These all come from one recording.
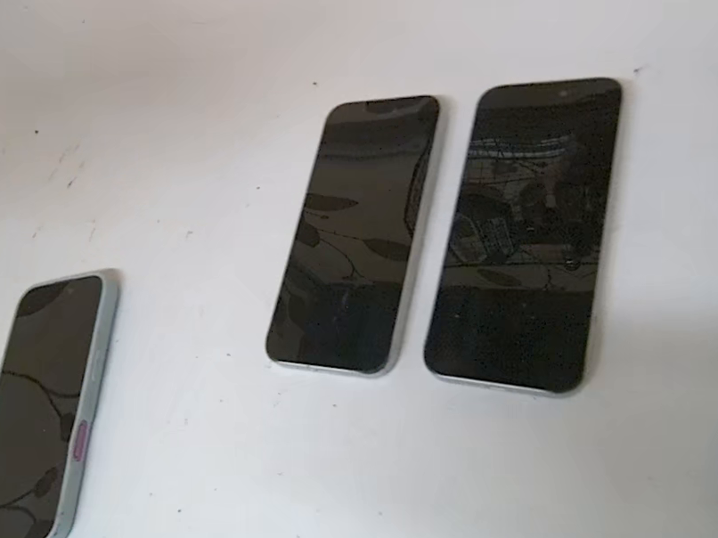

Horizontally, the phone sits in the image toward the right.
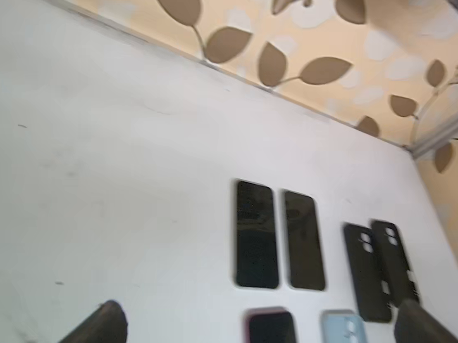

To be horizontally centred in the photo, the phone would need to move left.
